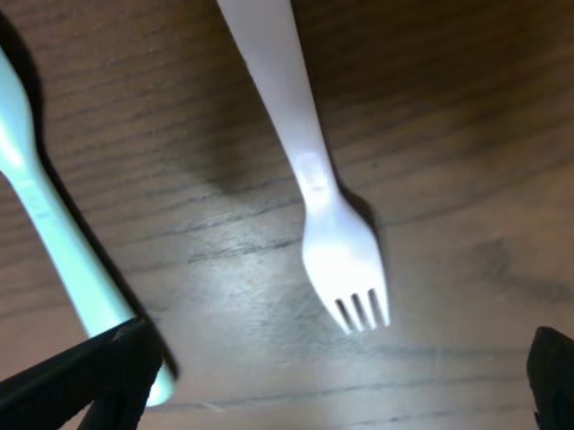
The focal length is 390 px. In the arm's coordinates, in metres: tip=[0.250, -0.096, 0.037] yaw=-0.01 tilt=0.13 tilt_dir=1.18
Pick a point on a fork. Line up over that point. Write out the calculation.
Fork: pixel (342, 255)
Spot straight below the gripper: (331, 275)
Error right in the image ≈ 0.004 m
Error up in the image ≈ 0.008 m
Image right, in the arm's axes = (cos(yaw), sin(yaw)) = (cos(-0.01), sin(-0.01)) = (1.000, -0.010)
Image up, in the arm's axes = (-sin(yaw), cos(yaw)) = (0.010, 1.000)
Move = error right × image right + error up × image up = 0.004 × (1.000, -0.010) + 0.008 × (0.010, 1.000) = (0.004, 0.008) m
New position = tip + move = (0.250, -0.096) + (0.004, 0.008) = (0.254, -0.088) m
Length of the move = √(0.004² + 0.008²) = 0.009 m
Lined up already (within 0.02 m)? 0.009 < 0.02, so yes
